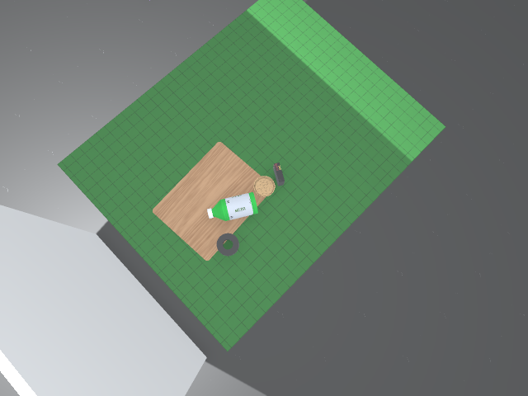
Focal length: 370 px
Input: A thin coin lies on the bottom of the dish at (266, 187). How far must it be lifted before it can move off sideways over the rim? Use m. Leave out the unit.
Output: 0.012
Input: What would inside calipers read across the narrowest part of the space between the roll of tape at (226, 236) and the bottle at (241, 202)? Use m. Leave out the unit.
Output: 0.038
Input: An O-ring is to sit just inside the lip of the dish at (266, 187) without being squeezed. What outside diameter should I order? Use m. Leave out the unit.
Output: 0.066
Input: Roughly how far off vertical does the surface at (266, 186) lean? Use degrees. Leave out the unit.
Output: 90
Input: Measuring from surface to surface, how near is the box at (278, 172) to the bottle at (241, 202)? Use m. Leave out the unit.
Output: 0.088
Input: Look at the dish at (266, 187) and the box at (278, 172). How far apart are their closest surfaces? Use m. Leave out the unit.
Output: 0.011
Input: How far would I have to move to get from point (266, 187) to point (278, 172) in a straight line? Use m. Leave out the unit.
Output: 0.071
